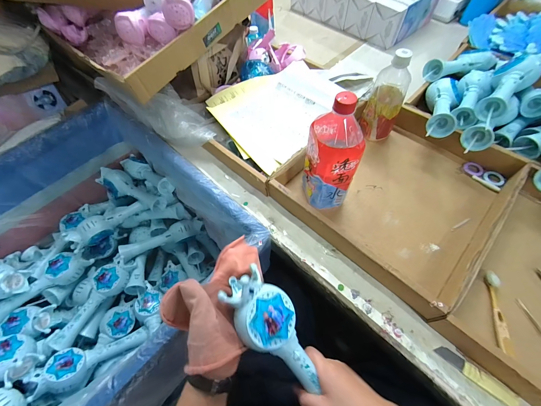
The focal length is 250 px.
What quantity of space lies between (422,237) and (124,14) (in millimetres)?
682

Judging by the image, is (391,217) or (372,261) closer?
(372,261)

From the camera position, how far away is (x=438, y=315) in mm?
353

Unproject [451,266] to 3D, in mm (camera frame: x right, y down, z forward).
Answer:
(308, 108, 427)

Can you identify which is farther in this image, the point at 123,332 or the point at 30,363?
the point at 123,332

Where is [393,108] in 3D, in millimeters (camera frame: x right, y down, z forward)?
(256, -197, 520)

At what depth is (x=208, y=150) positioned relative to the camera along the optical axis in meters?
0.558

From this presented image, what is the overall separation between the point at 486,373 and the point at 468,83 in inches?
23.21

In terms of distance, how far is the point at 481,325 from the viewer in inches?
14.22

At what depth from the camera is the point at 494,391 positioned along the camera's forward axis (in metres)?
0.341

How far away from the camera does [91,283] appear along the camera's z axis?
65.3cm

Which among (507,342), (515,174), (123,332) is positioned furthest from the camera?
(123,332)

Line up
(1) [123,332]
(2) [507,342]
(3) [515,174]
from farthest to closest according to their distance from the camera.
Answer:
(1) [123,332], (3) [515,174], (2) [507,342]

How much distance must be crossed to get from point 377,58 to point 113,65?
70.2 centimetres

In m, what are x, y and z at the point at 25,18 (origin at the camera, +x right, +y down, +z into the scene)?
(-0.560, -0.420, 0.571)

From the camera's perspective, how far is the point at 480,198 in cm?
50.4

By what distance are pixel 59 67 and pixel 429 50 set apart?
3.982 feet

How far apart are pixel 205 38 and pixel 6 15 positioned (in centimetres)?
44.5

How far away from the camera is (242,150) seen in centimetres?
52.7

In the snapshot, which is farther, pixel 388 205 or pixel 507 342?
pixel 388 205

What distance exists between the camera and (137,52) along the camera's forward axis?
1.531 feet

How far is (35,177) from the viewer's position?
65.1cm

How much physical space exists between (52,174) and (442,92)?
1000 millimetres
